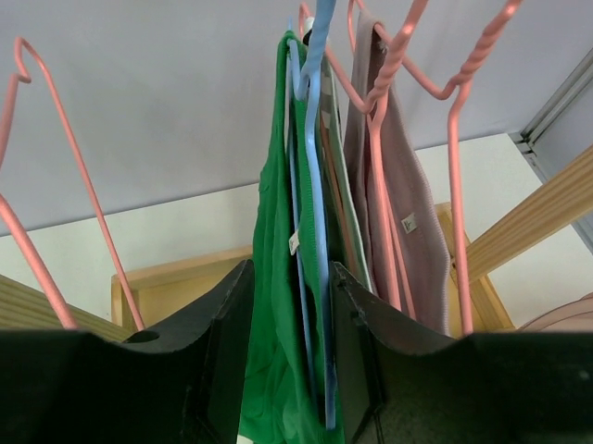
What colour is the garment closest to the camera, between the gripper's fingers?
Green

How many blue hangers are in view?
One

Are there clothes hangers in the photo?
Yes

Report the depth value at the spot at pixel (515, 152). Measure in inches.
29.8

